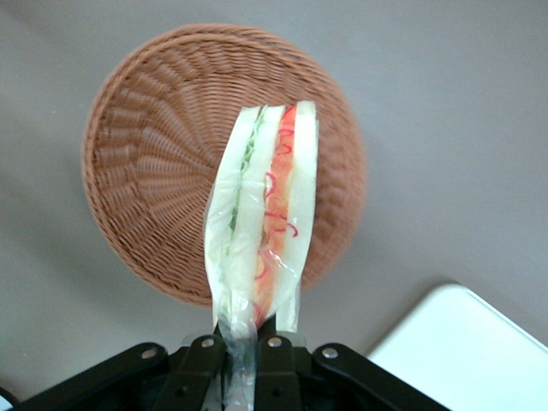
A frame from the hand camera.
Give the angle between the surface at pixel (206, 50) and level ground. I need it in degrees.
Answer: 58
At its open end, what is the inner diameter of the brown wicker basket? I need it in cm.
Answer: 27
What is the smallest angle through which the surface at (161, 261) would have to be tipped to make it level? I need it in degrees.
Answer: 57
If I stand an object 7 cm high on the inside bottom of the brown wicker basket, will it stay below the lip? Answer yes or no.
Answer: no
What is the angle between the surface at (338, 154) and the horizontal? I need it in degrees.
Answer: 61
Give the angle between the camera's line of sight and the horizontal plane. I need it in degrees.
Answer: 76
